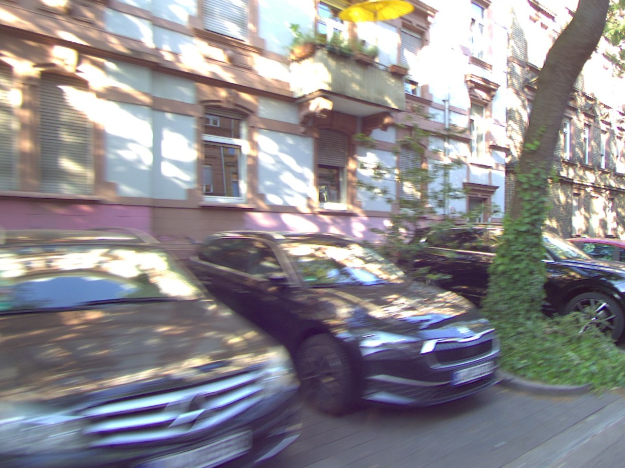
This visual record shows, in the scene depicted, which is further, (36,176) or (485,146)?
(485,146)

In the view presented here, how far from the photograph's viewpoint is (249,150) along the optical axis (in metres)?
11.5

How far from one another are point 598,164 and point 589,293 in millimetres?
20853

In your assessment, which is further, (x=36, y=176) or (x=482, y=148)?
(x=482, y=148)

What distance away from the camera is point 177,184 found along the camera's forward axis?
10347 millimetres

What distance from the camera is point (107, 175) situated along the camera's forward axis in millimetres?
9354

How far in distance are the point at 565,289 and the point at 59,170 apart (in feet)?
29.3

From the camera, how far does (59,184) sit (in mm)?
8990

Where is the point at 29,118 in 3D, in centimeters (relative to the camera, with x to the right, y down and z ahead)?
(-497, -196, 857)

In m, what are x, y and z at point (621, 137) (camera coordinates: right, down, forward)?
(18.02, -5.41, 26.43)

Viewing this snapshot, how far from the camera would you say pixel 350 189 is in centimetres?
1341

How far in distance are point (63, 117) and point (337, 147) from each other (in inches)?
268

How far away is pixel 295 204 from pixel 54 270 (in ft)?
23.0

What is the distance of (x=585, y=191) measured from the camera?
23010mm

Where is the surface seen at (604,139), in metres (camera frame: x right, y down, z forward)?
(16.12, -5.03, 25.03)

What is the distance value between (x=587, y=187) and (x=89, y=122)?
75.4 ft

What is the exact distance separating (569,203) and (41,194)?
2177 centimetres

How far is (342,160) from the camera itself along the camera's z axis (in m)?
13.5

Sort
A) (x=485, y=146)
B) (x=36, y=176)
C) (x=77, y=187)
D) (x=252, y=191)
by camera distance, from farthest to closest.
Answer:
(x=485, y=146), (x=252, y=191), (x=77, y=187), (x=36, y=176)

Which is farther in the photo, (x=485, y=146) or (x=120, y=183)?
(x=485, y=146)

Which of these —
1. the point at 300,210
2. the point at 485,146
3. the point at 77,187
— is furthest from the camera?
the point at 485,146

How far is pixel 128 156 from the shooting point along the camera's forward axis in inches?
377

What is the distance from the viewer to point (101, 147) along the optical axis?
30.4 ft
